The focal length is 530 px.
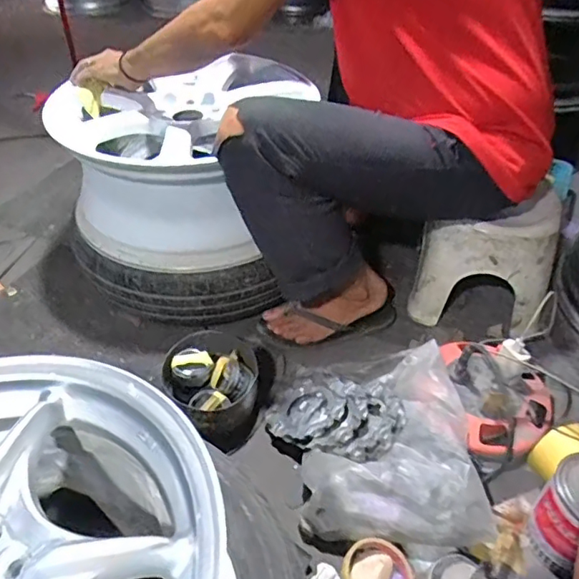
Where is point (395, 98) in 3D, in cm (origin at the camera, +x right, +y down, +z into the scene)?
(16.2, -29.2, 80.6)

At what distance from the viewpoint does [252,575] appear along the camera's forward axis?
0.528 metres

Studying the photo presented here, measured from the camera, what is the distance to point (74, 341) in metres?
0.967

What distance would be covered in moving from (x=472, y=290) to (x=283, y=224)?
45.5 centimetres

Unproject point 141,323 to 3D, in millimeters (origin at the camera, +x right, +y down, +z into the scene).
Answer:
(-277, 64, 996)

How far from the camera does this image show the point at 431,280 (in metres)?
0.954

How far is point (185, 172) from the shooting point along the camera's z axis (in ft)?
2.539

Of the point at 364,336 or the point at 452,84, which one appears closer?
the point at 452,84

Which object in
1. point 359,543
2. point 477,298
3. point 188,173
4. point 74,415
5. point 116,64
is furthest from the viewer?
point 477,298

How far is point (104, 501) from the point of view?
571mm

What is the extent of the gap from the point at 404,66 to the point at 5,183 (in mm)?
1099

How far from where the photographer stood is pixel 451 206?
803 millimetres

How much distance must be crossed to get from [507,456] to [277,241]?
446 millimetres

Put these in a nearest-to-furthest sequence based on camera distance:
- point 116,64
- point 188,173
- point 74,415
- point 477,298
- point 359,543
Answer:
point 74,415 < point 359,543 < point 188,173 < point 116,64 < point 477,298

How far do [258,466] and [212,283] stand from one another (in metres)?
0.315

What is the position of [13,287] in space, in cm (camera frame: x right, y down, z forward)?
(-56.3, -0.4, 108.3)

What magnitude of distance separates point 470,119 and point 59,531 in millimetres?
676

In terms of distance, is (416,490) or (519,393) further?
(519,393)

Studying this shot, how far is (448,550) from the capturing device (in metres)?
0.693

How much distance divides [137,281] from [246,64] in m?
0.477

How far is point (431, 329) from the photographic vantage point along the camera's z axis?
98.2 centimetres

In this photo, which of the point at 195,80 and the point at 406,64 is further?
the point at 195,80

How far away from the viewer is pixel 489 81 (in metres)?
0.711
